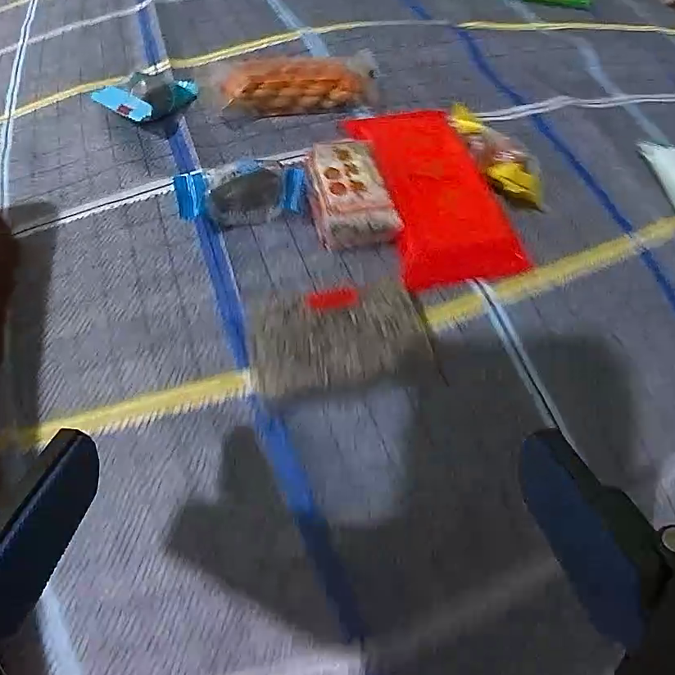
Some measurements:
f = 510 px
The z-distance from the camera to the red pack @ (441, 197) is 0.22 m.
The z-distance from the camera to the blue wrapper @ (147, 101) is 0.24 m.
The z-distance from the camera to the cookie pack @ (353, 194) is 0.21 m.
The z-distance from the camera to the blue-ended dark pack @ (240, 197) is 0.22 m.
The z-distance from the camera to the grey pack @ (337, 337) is 0.20 m.
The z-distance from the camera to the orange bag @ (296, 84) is 0.26 m.
